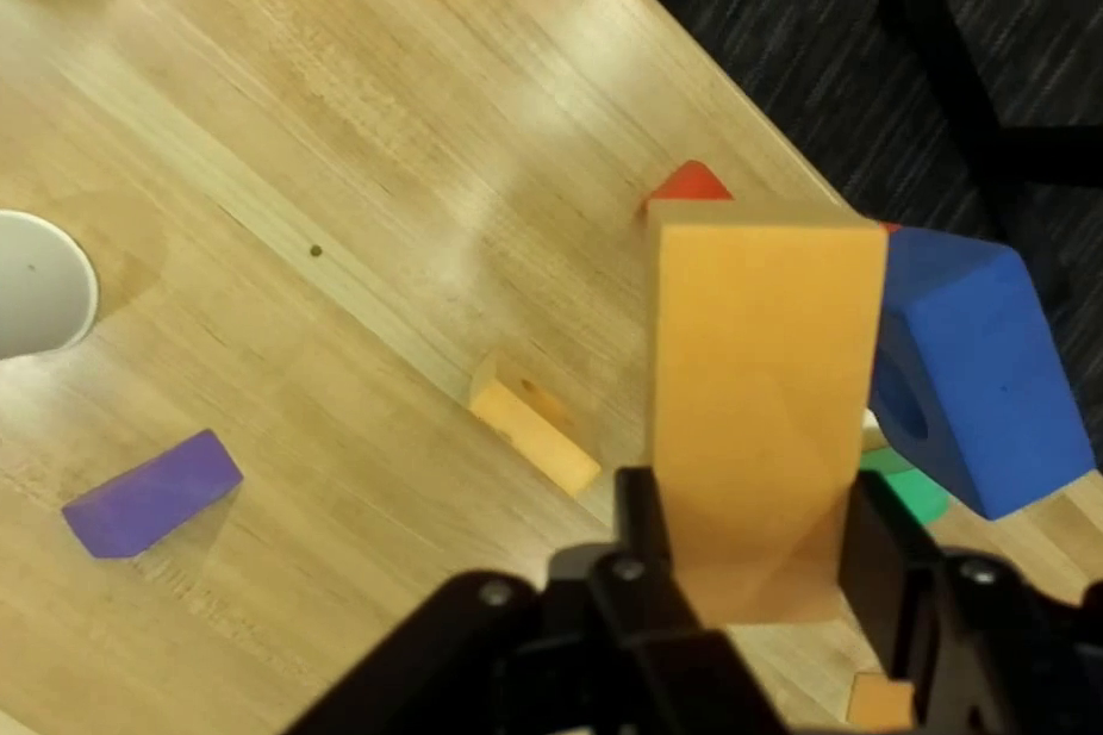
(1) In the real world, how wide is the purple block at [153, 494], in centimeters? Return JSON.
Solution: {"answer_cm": 4.2}
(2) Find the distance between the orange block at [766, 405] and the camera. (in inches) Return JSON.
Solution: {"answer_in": 6.2}
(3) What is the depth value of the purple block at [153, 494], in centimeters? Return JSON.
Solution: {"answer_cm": 49.2}
